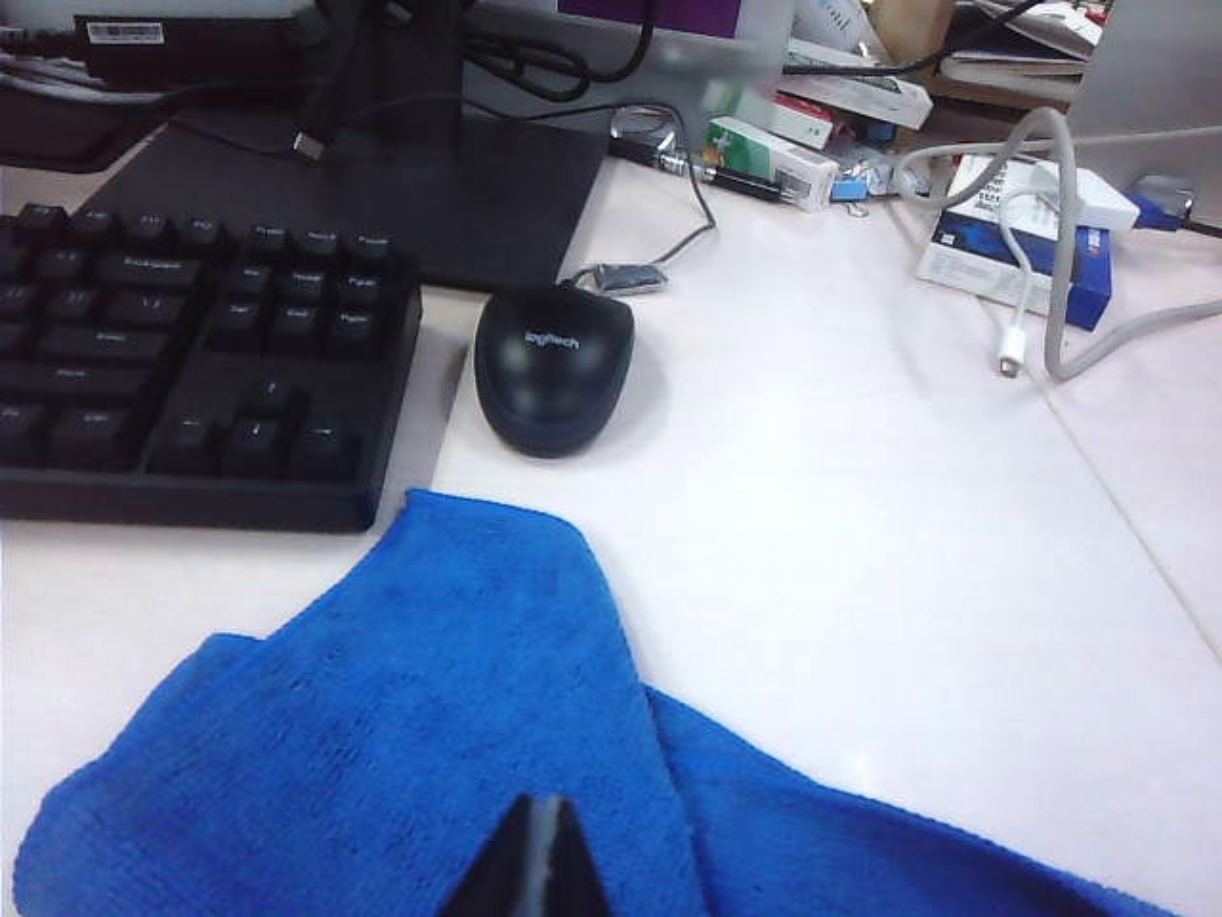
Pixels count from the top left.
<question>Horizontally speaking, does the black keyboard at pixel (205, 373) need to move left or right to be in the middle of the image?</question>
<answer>Right.</answer>
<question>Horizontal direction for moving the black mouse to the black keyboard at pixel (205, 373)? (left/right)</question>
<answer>Left.</answer>
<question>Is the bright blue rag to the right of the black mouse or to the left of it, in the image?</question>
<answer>Left.</answer>
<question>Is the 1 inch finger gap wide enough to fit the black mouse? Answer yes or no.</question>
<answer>No.</answer>
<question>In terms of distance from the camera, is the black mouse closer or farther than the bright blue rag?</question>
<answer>Farther.</answer>
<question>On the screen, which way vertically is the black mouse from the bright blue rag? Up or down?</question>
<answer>Up.</answer>
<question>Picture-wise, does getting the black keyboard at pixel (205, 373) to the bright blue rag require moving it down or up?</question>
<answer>Down.</answer>
